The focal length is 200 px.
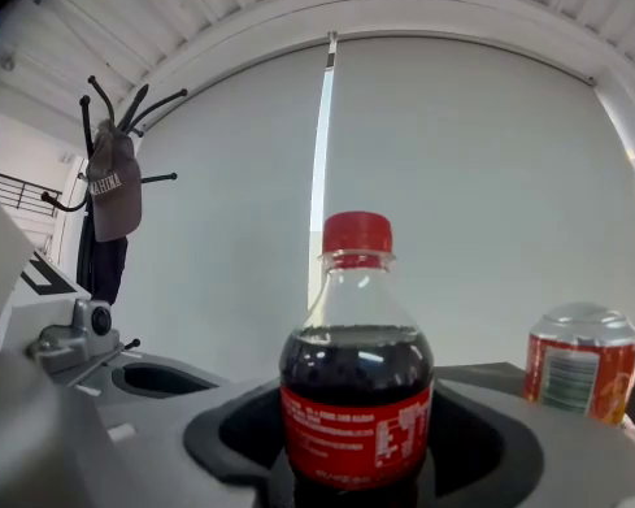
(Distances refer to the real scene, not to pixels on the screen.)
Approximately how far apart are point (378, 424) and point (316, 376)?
0.030m

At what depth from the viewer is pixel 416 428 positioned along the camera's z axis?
55 millimetres

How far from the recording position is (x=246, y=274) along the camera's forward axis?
0.684 metres

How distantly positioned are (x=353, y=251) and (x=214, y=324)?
786mm

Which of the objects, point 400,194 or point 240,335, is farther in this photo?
point 240,335

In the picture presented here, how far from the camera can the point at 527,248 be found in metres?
0.395

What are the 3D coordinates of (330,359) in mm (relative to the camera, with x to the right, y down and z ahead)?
(4, 39, 66)

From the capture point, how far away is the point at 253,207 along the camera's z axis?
2.384ft

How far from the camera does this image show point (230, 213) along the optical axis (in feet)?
2.496

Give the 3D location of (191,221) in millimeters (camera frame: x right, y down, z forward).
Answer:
(-564, -154, 840)

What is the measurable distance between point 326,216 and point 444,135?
501 millimetres

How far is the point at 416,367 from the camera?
6.3 cm

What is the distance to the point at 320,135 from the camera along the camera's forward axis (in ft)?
2.296

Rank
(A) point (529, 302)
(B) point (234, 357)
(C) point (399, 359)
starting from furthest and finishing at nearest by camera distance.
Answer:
(B) point (234, 357)
(A) point (529, 302)
(C) point (399, 359)

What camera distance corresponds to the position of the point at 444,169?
529 millimetres

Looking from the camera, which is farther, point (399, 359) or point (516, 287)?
point (516, 287)

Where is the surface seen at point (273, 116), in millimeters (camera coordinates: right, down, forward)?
(-211, -607, 806)

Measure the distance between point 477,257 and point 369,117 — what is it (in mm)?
619

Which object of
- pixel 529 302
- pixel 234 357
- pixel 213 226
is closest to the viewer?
pixel 529 302

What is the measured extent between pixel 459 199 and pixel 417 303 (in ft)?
1.137

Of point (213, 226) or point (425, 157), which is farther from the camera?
point (213, 226)

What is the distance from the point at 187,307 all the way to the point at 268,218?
0.513 meters

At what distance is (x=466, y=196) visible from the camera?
19.33 inches
